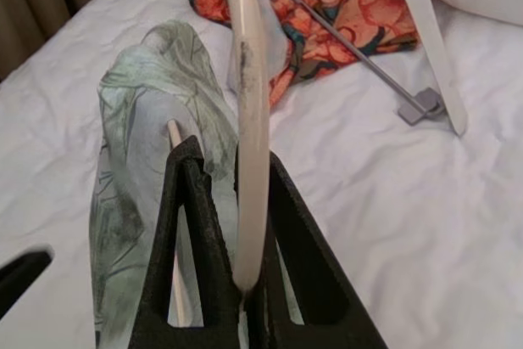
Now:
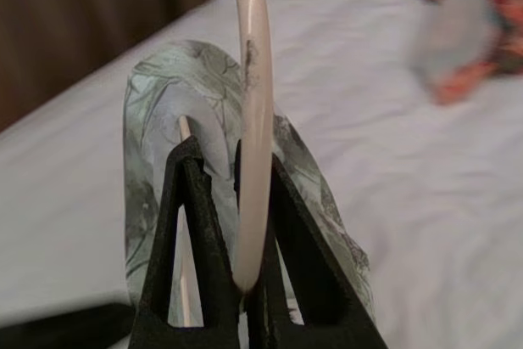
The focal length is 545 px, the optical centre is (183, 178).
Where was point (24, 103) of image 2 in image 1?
out of view
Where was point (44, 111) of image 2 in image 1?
out of view
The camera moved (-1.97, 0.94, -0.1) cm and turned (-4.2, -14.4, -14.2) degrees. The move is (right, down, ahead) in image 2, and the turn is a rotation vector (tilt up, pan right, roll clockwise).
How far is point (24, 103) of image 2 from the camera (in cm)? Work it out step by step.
Same point in image 1: out of view, so can't triangulate
Estimated depth ≈ 172.2 cm
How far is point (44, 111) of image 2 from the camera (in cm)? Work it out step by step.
Same point in image 1: out of view, so can't triangulate
Estimated depth ≈ 82.1 cm
